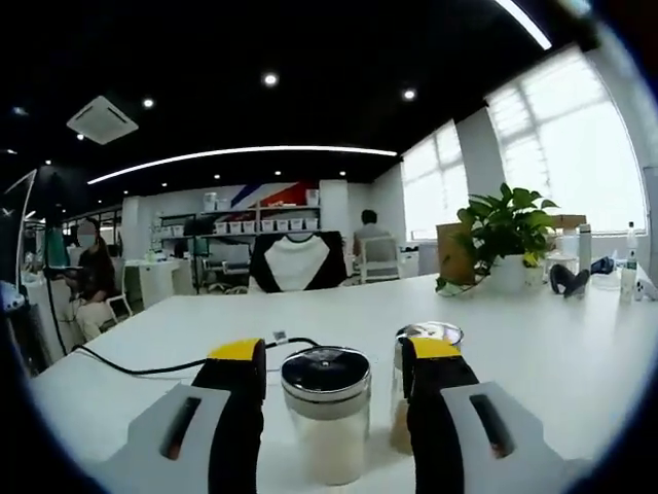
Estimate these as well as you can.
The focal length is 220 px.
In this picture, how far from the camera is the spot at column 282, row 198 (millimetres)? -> Its depth is about 4947 millimetres.
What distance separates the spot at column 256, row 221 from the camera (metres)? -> 4.645 metres, roughly.
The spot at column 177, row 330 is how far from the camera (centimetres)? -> I'd say 38.5 centimetres.
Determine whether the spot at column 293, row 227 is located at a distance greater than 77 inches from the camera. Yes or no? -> Yes.
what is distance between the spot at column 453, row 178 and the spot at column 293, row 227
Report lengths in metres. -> 3.430 metres or so.
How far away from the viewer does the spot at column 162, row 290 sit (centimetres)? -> About 225.1 centimetres.
